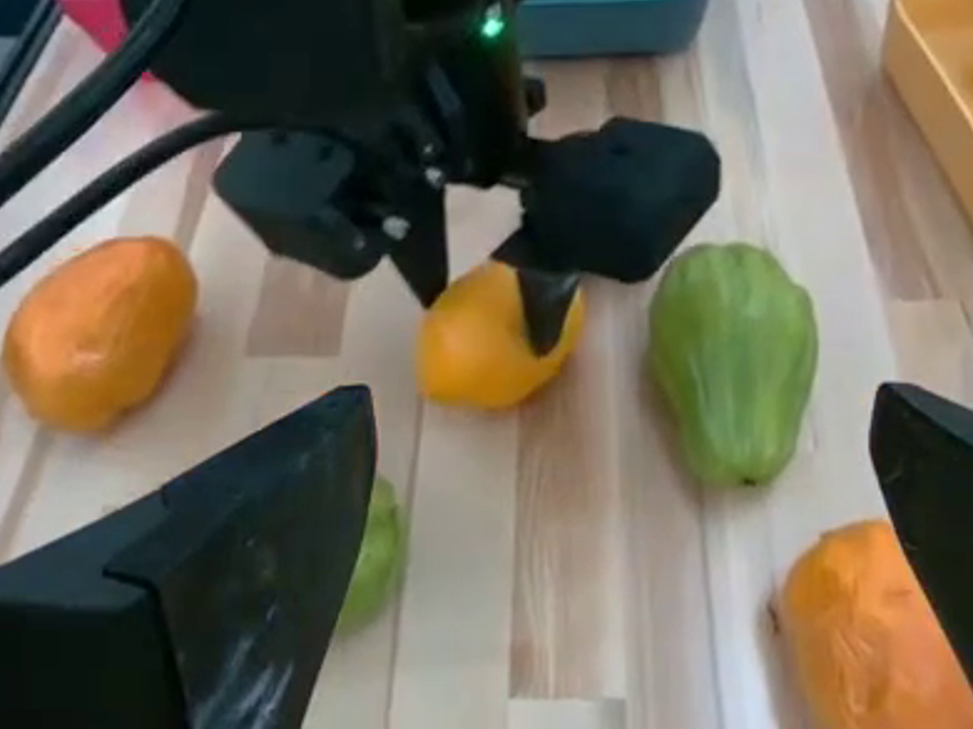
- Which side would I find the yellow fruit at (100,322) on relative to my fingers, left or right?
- The side of the gripper that the yellow fruit at (100,322) is on is the left.
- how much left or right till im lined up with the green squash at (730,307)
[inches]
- Lining my fingers up with the green squash at (730,307) takes a sideways move of 2.4 in to the right.
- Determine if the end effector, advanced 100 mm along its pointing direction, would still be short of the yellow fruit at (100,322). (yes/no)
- Yes
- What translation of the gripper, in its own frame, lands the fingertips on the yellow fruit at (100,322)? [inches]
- Using the gripper's own axes, the move from the fingertips to the yellow fruit at (100,322) is 7.8 in to the left, 3.0 in down and 8.5 in forward.
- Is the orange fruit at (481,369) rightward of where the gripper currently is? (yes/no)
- No
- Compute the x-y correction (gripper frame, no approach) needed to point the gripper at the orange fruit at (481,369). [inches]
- To line the gripper up with the orange fruit at (481,369) in its own frame, it should move 1.5 in to the left and 3.6 in down.
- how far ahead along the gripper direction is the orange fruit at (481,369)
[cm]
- The axial distance from the jaws to the orange fruit at (481,369) is 20.4 cm.
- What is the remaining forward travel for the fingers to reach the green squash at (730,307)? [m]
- To be level with the green squash at (730,307), the gripper must still advance 0.213 m.
